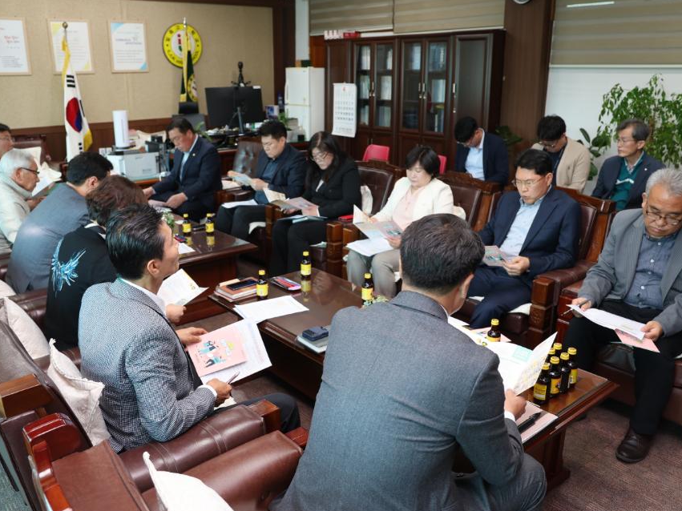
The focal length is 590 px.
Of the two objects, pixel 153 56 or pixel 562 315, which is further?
pixel 153 56

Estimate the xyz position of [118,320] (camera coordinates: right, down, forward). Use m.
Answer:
(-0.59, 0.17, 1.55)

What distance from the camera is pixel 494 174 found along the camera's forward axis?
4.80 meters

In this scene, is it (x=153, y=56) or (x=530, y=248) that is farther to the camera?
(x=153, y=56)

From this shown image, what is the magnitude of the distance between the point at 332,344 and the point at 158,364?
0.50m

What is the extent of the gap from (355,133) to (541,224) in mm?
4285

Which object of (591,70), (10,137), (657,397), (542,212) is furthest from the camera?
(591,70)

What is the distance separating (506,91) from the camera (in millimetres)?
5758

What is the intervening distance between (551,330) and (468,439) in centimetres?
197

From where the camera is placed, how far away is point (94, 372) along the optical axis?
163 cm

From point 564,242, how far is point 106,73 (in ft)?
18.8

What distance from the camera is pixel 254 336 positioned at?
7.38 feet

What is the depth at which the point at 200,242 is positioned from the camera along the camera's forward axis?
3789 mm

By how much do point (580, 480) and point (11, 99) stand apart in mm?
6489

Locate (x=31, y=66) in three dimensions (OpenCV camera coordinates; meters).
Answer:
(-3.37, -2.05, 6.29)

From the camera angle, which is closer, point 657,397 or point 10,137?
point 657,397

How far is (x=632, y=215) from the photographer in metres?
2.78

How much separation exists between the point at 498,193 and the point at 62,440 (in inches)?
125

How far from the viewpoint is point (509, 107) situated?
577 centimetres

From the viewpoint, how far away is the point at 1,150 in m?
4.24

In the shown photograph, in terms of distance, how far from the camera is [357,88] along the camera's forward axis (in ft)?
22.9

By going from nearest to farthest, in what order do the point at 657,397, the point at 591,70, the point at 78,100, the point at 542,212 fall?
the point at 657,397
the point at 542,212
the point at 591,70
the point at 78,100

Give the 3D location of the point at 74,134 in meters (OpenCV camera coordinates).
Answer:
(-2.91, -1.33, 6.34)
